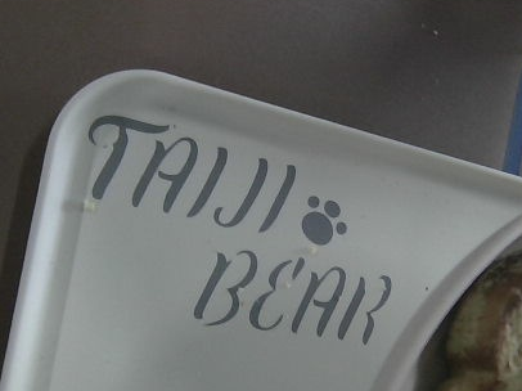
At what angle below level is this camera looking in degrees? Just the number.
71
